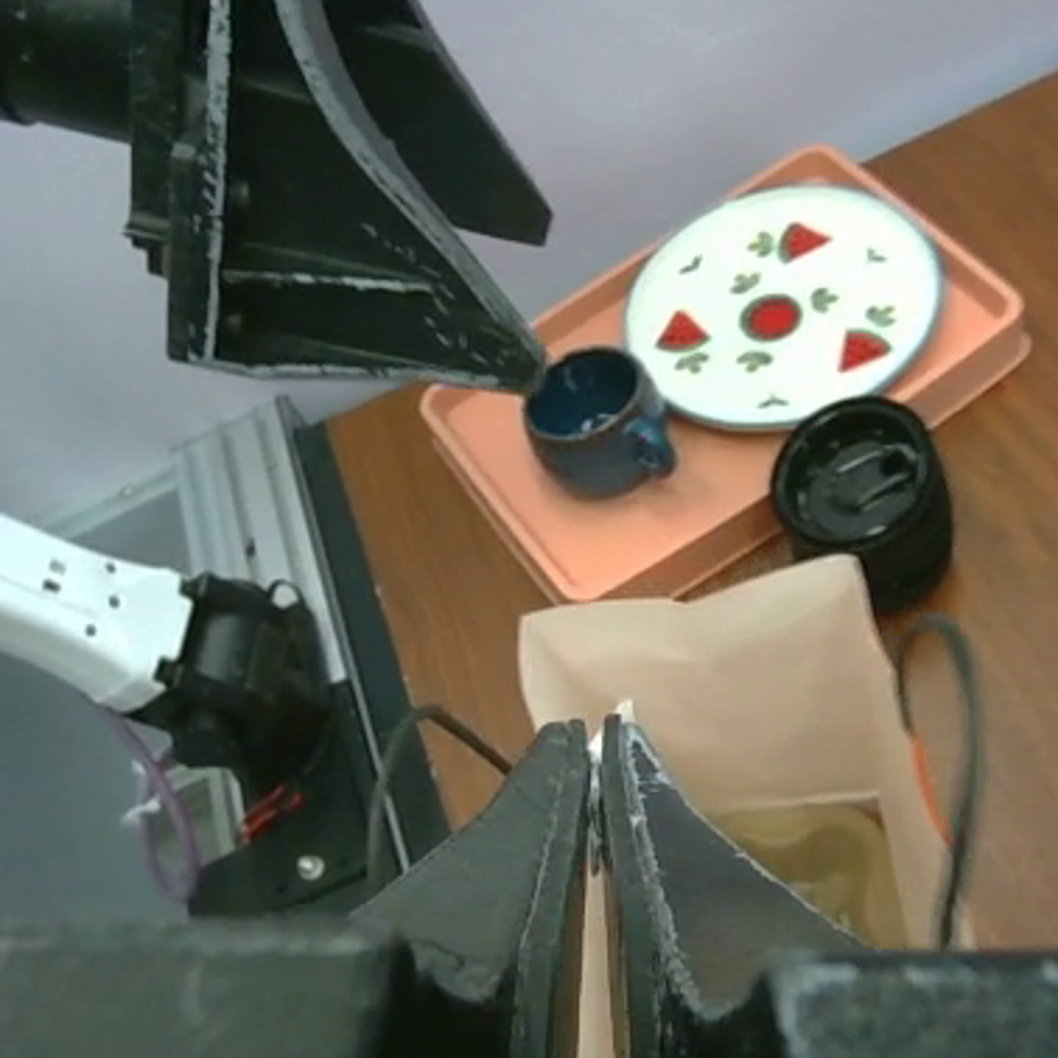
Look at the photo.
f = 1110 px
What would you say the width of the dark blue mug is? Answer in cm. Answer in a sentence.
The width across the dark blue mug works out to 8.1 cm.
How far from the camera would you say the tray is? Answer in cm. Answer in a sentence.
The tray appears at a camera distance of 67.0 cm.
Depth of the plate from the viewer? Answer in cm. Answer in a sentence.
The plate lies at roughly 72.8 cm from the camera.
